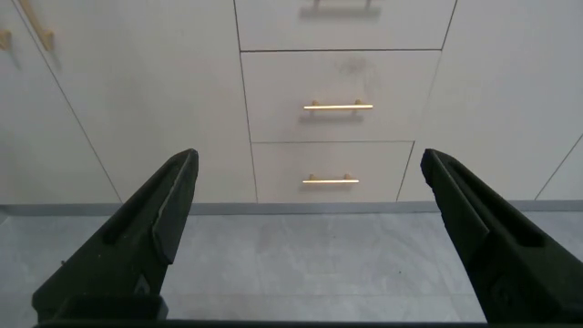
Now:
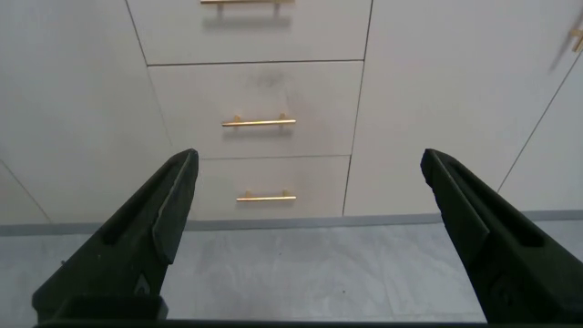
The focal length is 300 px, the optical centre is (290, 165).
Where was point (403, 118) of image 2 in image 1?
[468, 106]
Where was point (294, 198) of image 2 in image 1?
[356, 181]
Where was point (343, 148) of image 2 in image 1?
[408, 133]
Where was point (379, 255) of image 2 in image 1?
[429, 240]
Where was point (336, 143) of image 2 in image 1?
[403, 129]
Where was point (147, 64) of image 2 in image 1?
[240, 50]
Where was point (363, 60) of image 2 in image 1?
[440, 50]
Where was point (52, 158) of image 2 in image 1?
[134, 140]
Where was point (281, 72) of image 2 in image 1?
[363, 59]
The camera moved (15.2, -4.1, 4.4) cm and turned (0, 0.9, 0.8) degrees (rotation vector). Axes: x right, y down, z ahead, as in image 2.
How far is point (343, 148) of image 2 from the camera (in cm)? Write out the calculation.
In image 1: (408, 133)
Lens distortion: small
Corrected for the turn = (408, 133) rotated by (0, -0.9, -0.8) degrees = (402, 132)
Shift in x = 402 - 343 = 59 px
Pixels from centre = 402 - 290 = 112 px
Depth = (focal length * move right - pixels from centre * move ahead) / shift = (300 * 15.2 - 112 * 4.4) / 59 = (4560 - 492.8) / 59 = 4067.2 / 59 = 68.9 cm
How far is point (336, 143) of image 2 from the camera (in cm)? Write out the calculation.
In image 1: (403, 129)
Lens distortion: small
Corrected for the turn = (403, 129) rotated by (0, -0.9, -0.8) degrees = (397, 128)
Shift in x = 397 - 336 = 61 px
Pixels from centre = 397 - 290 = 107 px
Depth = (focal length * move right - pixels from centre * move ahead) / shift = (300 * 15.2 - 107 * 4.4) / 61 = (4560 - 470.8) / 61 = 4089.2 / 61 = 67.0 cm
